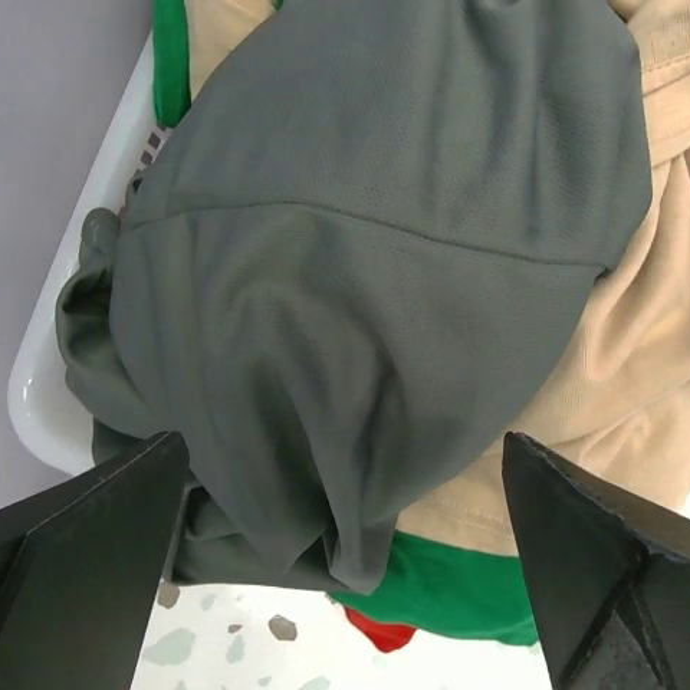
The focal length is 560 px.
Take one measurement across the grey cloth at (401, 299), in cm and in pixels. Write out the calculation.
Physical size ≈ 15.2 cm
Edges: (184, 121), (526, 402)
Size in the image = sqrt((526 - 184)^2 + (402 - 121)^2) = 443 px
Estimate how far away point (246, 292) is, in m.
0.17
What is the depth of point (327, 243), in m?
0.16
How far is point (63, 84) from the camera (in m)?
0.25
